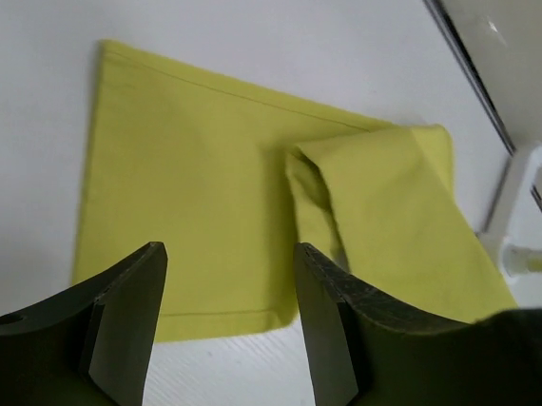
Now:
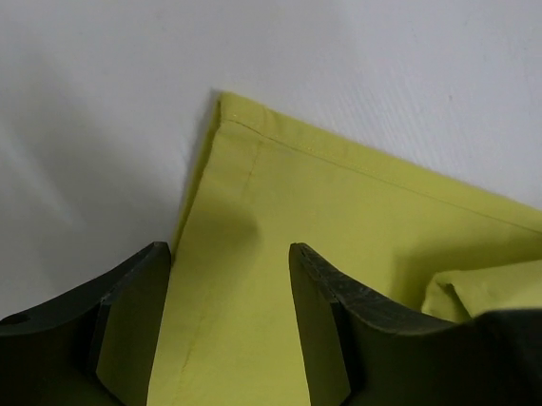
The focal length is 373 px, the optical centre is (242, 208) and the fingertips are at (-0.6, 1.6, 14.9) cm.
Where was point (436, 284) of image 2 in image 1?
[291, 154]
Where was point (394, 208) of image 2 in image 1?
[247, 114]
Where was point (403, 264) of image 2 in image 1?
[267, 154]
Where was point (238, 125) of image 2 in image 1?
[117, 56]
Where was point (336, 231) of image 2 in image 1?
[208, 131]
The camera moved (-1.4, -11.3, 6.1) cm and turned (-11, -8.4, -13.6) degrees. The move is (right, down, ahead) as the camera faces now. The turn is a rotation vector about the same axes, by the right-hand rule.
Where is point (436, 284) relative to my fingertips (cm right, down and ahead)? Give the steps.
In image 1: (291, 154)
Lens distortion: small
With the camera's turn undone = (291, 154) rotated by (11, 8.4, 13.6) degrees = (373, 96)
Shift in y = 96 − 284 = -188 px
Pixels from centre = 96 − 208 = -112 px
Depth = (focal length × move down − pixels from centre × move ahead) ÷ shift = (373 × (-11.3) − (-112) × 6.1) ÷ (-188) = (-4214.9 − (-683.2)) ÷ (-188) = -3531.7 ÷ (-188) = 18.8 cm
Right of the camera = (x − centre x) × depth ÷ focal length = (436 − 242) × 18.8 ÷ 373 = 9.8 cm
Down from the camera = (y − centre y) × depth ÷ focal length = (284 − 208) × 18.8 ÷ 373 = 3.8 cm
Offset = (right, down, depth) − fingertips = (9.8, 3.8, 18.8) − (-0.6, 1.6, 14.9) = (10.4, 2.2, 3.9) cm
Is that point where the fingertips would close? no
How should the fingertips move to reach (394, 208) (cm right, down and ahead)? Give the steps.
In image 1: (247, 114)
Lens distortion: small
With the camera's turn undone = (247, 114) rotated by (11, 8.4, 13.6) degrees = (337, 42)
Shift in y = 42 − 208 = -166 px
Pixels from centre = 42 − 208 = -166 px
Depth = (focal length × move down − pixels from centre × move ahead) ÷ shift = (373 × (-11.3) − (-166) × 6.1) ÷ (-166) = (-4214.9 − (-1012.6)) ÷ (-166) = -3202.3 ÷ (-166) = 19.3 cm
Right of the camera = (x − centre x) × depth ÷ focal length = (394 − 242) × 19.3 ÷ 373 = 7.9 cm
Down from the camera = (y − centre y) × depth ÷ focal length = (208 − 208) × 19.3 ÷ 373 = 0.0 cm
Offset = (right, down, depth) − fingertips = (7.9, 0.0, 19.3) − (-0.6, 1.6, 14.9) = (8.5, -1.6, 4.4) cm
Is that point where the fingertips would close? no
